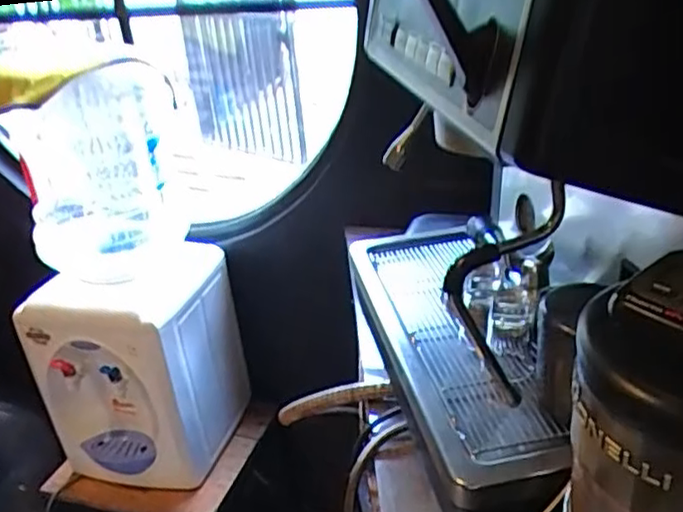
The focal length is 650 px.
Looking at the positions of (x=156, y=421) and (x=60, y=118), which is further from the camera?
(x=156, y=421)

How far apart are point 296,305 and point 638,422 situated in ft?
3.834

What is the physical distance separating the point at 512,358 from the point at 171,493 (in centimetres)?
98.4

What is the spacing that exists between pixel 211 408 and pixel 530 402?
36.27 inches

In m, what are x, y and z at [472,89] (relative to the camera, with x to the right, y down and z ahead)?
(0.082, -0.104, 0.404)

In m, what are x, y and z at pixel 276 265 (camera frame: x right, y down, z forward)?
(-0.141, 0.021, 1.412)

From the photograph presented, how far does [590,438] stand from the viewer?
30.6cm

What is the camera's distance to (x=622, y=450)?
28.5 centimetres

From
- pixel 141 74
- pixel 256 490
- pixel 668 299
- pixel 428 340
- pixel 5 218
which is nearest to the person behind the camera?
pixel 668 299

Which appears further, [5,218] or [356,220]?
[5,218]

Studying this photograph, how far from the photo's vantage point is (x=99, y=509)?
1.322 metres

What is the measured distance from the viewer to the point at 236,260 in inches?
57.50

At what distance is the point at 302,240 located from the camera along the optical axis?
4.432 feet

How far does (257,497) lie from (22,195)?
96.9 centimetres

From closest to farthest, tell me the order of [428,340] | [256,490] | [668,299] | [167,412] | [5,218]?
[668,299], [428,340], [167,412], [5,218], [256,490]

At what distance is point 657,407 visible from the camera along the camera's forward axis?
0.265 meters

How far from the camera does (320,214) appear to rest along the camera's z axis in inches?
51.22

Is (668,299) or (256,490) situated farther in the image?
(256,490)

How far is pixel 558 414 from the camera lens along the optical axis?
0.505 meters

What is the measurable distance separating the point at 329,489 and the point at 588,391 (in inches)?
58.11

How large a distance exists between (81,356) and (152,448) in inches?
9.75

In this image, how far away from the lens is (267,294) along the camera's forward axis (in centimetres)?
145.0

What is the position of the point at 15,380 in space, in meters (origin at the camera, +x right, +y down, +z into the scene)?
(-0.787, 0.301, 1.590)
